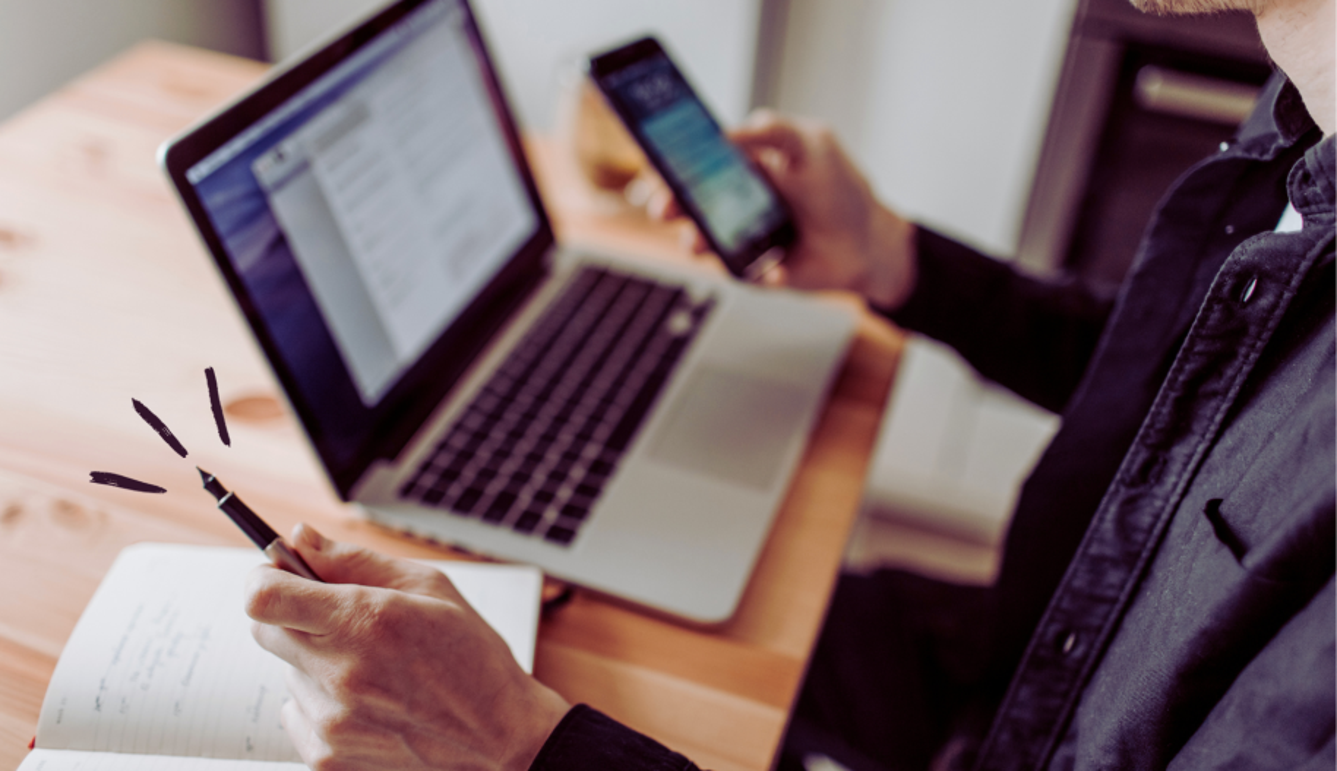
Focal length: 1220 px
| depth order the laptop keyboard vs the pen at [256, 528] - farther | The laptop keyboard |
